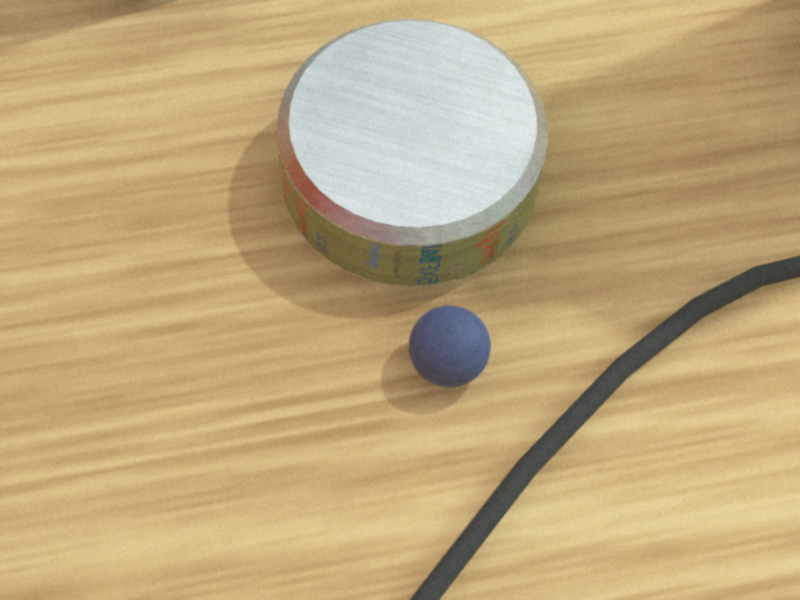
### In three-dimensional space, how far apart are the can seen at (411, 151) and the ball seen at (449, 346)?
0.063 meters

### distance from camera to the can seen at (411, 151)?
0.415 meters

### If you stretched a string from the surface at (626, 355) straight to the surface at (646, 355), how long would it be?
0.006 meters

